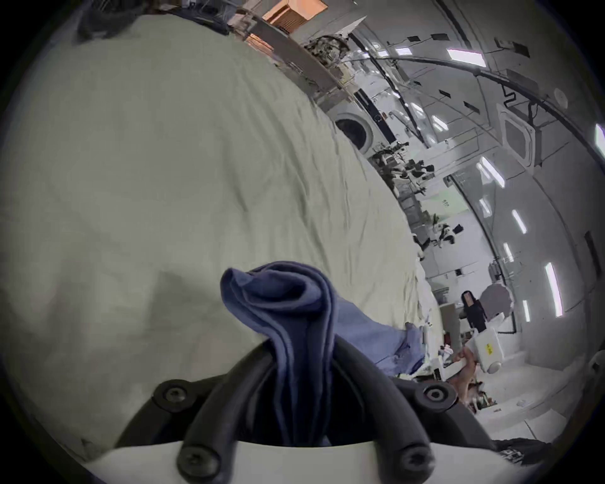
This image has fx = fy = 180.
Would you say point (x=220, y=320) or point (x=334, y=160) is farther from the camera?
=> point (x=334, y=160)
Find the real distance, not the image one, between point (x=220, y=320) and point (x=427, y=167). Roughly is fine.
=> 515 cm
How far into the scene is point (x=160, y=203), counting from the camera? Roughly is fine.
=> 13 cm
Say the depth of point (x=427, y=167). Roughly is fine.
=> 360 cm
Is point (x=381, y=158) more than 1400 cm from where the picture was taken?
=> no
